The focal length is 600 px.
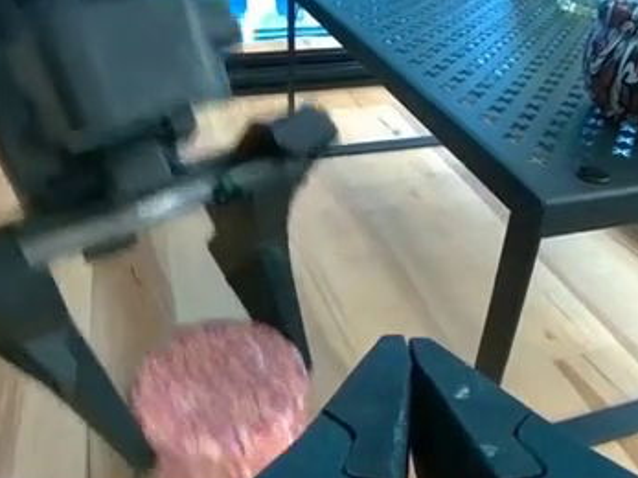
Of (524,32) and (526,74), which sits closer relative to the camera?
(526,74)

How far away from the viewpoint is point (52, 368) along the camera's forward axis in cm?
18.8

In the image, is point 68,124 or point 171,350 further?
point 171,350

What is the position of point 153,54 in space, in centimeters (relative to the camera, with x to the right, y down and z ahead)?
(-4.4, -4.9, 16.6)

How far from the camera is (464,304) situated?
0.337 meters

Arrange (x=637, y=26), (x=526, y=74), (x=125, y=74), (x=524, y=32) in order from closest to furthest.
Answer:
(x=125, y=74)
(x=637, y=26)
(x=526, y=74)
(x=524, y=32)

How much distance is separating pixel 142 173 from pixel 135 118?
5.1 cm

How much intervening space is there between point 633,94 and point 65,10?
0.563ft

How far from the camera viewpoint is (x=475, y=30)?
0.308 meters

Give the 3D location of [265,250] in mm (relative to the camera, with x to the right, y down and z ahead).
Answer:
(-20, 5, 233)

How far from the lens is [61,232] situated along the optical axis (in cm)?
20.1

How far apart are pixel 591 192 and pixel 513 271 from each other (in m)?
0.034

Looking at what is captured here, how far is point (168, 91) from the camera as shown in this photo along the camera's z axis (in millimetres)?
169

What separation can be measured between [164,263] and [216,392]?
0.176 meters

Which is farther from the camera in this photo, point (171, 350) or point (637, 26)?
point (171, 350)

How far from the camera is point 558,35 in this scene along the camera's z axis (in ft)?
1.006

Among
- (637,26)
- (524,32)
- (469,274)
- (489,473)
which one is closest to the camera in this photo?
(489,473)

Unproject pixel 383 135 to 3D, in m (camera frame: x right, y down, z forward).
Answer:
(0.057, -0.091, 0.528)

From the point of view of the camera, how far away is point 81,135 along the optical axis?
0.167 metres

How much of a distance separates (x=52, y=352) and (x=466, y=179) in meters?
0.346

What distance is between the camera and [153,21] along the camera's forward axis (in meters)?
0.165

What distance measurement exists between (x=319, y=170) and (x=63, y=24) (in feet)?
1.046

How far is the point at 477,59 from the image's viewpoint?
26.4 cm
